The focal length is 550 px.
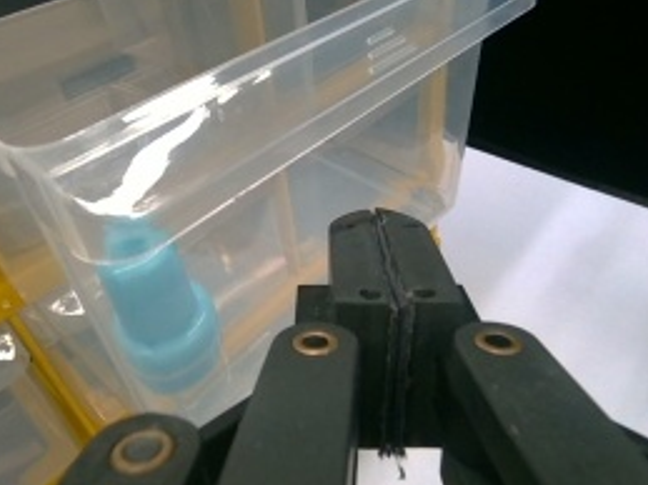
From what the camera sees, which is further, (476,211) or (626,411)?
(476,211)

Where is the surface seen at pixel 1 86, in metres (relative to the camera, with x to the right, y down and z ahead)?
(-0.083, -0.040, 0.136)

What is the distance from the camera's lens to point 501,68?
126.4 cm

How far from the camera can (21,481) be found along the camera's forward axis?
202 mm

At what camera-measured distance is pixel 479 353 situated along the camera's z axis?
72 mm

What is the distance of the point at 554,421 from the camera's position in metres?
0.06

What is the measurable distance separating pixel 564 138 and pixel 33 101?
1312 millimetres

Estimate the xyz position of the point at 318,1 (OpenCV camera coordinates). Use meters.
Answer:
(-0.002, -0.077, 0.170)

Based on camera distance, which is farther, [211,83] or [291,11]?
[291,11]

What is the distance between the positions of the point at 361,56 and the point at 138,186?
0.04m

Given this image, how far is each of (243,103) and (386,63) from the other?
0.106 feet

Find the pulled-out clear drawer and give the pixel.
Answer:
(198, 113)

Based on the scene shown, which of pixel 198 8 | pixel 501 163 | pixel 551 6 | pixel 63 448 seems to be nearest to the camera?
pixel 198 8

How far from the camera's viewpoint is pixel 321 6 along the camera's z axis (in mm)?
170

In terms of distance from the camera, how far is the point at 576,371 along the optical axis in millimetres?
370

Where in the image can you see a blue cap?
(153, 311)

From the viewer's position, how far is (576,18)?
1.10 metres

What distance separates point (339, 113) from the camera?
0.09 meters
